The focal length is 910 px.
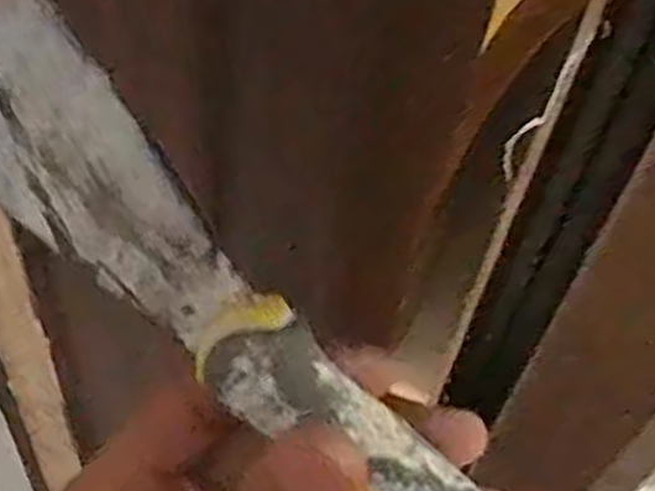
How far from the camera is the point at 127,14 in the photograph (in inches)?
9.58

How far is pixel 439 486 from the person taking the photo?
17.5cm

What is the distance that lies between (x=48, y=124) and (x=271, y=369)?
0.071 m

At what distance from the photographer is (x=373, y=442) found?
17.6 centimetres

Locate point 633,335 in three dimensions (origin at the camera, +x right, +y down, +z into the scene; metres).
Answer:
(0.073, 0.022, 0.222)

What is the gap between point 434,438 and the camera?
18.8cm

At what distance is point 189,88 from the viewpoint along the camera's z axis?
0.262m

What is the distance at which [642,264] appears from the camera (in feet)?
0.685

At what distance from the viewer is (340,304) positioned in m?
0.304

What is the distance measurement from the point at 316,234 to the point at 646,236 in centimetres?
12.1

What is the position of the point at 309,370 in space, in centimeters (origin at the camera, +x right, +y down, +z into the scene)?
(-0.4, 2.5, 17.9)

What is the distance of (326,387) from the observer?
17.9 centimetres

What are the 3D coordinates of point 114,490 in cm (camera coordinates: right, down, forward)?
(-4.9, 5.6, 20.1)

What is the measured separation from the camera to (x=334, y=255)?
0.302 m
